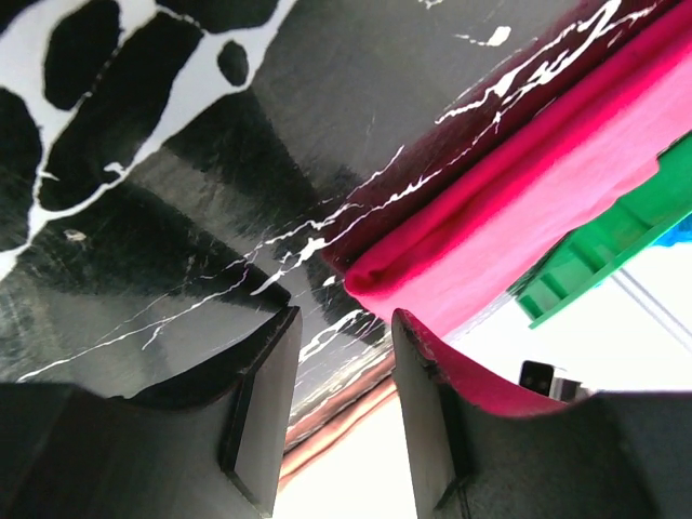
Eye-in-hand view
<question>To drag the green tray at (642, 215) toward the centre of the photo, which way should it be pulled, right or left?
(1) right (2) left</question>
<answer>(2)</answer>
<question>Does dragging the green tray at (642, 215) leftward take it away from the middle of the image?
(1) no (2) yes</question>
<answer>(1)</answer>
